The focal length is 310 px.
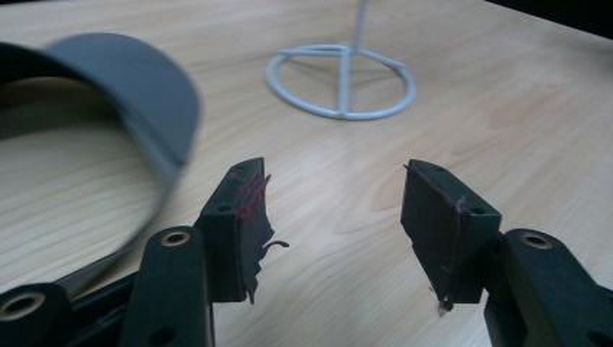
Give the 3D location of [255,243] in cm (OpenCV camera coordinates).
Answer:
(-1.5, 2.0, 9.0)

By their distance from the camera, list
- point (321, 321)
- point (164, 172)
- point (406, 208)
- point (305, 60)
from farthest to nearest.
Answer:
point (305, 60), point (164, 172), point (321, 321), point (406, 208)

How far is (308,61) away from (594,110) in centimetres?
27.6

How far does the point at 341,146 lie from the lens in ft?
0.740

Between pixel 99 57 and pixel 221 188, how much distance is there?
0.214 meters

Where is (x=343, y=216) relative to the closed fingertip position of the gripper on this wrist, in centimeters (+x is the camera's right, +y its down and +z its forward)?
(1.2, 1.7, 6.7)

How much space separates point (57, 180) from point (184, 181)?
7.6cm

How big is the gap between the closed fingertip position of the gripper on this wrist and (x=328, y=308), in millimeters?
61

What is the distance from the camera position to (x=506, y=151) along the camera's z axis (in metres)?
0.238

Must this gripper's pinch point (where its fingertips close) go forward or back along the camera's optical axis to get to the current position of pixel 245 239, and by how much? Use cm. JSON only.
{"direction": "back", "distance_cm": 3.4}

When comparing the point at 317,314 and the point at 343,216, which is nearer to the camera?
the point at 317,314

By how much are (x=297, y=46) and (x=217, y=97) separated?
130 mm

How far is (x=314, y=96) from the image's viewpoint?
272 mm

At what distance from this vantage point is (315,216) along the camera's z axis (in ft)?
0.589

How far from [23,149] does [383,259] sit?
0.775 feet

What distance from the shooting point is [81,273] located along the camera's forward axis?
0.408ft

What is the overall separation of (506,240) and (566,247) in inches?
0.42

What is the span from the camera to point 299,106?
0.837ft

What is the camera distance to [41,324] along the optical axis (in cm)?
5.0

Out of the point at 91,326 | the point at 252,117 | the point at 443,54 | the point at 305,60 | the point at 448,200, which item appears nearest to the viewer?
the point at 91,326

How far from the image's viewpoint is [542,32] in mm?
447

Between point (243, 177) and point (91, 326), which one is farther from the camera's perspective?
point (243, 177)

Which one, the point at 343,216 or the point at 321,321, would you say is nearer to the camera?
the point at 321,321

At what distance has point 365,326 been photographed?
138mm

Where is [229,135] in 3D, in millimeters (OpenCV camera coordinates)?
(-56, -28, 226)

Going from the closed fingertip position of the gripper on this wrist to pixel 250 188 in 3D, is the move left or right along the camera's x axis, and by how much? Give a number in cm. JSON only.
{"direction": "left", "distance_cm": 2.5}

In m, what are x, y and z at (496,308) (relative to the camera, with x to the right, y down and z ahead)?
(0.042, 0.030, 0.069)
